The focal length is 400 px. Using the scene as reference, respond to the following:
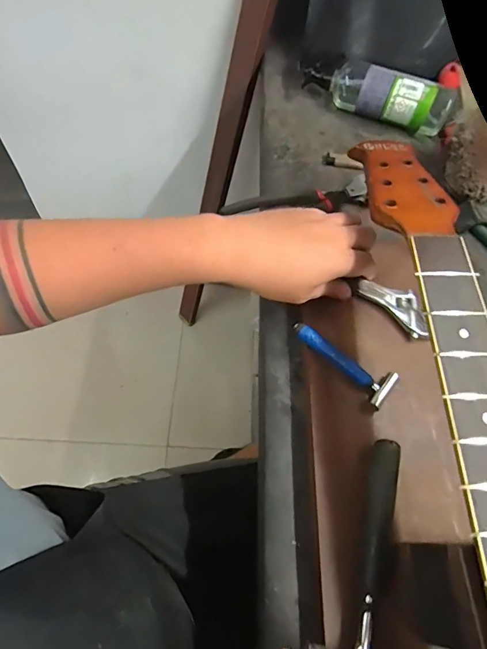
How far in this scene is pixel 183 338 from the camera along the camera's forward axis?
4.225 ft

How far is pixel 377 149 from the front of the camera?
16.70 inches

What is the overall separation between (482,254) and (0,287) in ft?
1.762

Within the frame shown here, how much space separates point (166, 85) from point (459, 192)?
74.8 cm

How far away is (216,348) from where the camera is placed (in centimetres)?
128.8

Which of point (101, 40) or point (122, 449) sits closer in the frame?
point (101, 40)

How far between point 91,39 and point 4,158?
84.7 centimetres

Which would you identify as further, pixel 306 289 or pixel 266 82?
pixel 266 82

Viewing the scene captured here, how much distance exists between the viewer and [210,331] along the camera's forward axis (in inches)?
50.73

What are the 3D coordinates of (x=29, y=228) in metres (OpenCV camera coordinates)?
(-0.182, -0.082, 0.341)

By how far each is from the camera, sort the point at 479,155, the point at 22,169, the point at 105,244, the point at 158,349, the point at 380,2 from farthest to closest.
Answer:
1. the point at 158,349
2. the point at 22,169
3. the point at 380,2
4. the point at 479,155
5. the point at 105,244

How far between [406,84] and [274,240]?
1.286 feet

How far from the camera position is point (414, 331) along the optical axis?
0.414 metres

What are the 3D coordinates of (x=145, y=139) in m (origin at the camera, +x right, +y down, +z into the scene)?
(-0.261, -0.492, 1.062)

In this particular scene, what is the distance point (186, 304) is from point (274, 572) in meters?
0.988

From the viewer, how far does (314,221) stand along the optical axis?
0.379 m

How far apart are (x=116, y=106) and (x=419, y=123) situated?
0.711 metres

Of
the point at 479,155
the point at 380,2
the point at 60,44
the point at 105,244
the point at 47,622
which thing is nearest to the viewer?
the point at 47,622

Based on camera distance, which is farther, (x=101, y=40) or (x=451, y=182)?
(x=101, y=40)

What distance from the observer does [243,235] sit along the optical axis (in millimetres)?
356

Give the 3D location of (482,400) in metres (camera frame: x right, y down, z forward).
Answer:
(0.160, 0.051, 0.268)

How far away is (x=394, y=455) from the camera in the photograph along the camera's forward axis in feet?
1.105

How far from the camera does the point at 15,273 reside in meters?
0.327
